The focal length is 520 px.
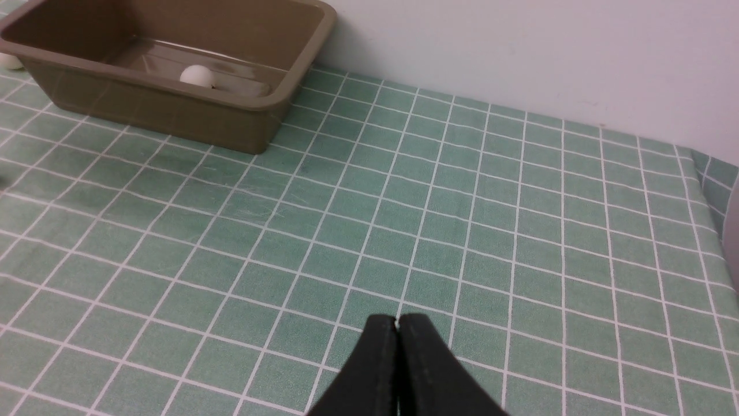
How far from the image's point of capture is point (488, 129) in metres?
0.667

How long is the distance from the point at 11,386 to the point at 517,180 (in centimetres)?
50.8

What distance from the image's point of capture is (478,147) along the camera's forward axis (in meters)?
0.637

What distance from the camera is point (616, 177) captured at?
0.630 meters

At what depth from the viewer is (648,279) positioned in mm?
524

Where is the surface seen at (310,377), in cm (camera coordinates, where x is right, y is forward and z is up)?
(-5.5, 41.0, -12.5)

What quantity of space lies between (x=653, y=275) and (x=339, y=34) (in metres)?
0.470

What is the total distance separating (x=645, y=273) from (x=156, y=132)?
0.539 m

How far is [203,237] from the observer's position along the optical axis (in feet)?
1.613

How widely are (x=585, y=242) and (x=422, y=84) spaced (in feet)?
1.008

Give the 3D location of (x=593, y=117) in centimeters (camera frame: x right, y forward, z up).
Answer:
(28.0, 69.2, 13.1)

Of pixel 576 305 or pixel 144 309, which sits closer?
pixel 144 309

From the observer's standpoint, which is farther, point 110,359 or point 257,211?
point 257,211

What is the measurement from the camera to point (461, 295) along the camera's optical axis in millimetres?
482

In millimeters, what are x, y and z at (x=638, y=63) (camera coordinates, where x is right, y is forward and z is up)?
(307, 628, 184)

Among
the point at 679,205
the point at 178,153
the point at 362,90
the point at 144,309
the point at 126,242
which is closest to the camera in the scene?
the point at 144,309

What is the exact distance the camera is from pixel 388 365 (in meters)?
0.092

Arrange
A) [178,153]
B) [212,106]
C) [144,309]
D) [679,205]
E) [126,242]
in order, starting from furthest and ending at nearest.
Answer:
[679,205], [178,153], [212,106], [126,242], [144,309]

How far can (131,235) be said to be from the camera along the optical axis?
0.482 meters

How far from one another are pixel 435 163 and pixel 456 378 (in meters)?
0.529

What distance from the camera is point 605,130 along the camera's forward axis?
69.4cm

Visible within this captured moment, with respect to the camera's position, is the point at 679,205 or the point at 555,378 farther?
the point at 679,205

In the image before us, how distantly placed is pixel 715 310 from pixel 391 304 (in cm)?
31.5
